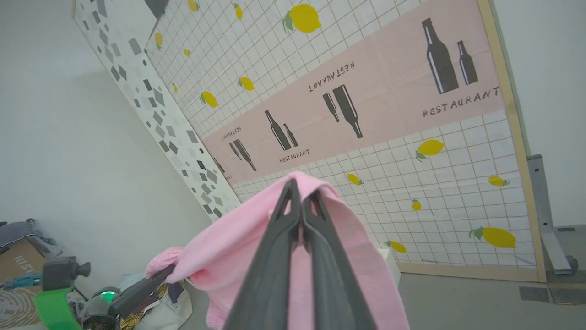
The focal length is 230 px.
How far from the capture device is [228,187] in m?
1.368

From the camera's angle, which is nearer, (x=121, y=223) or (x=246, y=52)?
(x=246, y=52)

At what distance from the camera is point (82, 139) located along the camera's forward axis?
147.7cm

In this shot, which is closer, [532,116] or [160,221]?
[532,116]

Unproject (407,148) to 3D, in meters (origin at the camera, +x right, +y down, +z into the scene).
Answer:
(0.358, -0.046, 0.703)

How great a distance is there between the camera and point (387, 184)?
800 millimetres

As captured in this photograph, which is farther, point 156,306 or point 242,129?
point 156,306

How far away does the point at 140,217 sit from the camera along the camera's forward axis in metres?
1.681

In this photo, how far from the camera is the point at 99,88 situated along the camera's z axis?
5.122ft

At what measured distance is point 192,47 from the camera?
3.161 feet

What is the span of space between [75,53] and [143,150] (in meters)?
0.775

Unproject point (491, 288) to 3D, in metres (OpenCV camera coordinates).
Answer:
(0.690, 0.433, 0.754)

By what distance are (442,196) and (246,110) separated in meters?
0.800

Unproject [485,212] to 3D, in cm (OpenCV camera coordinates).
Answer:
(57.8, 14.8, 66.5)

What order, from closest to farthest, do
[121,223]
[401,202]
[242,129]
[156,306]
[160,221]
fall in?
[401,202] < [242,129] < [156,306] < [121,223] < [160,221]

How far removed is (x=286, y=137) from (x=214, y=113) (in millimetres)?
419

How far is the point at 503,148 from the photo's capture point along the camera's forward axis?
22.29 inches

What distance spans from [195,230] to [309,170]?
1469 millimetres

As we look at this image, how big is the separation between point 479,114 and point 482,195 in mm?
245

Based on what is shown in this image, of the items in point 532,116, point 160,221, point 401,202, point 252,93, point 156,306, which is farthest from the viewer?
point 160,221

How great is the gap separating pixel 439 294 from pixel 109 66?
2146mm

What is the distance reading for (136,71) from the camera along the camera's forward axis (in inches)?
50.21

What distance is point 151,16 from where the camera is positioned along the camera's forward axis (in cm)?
98.9
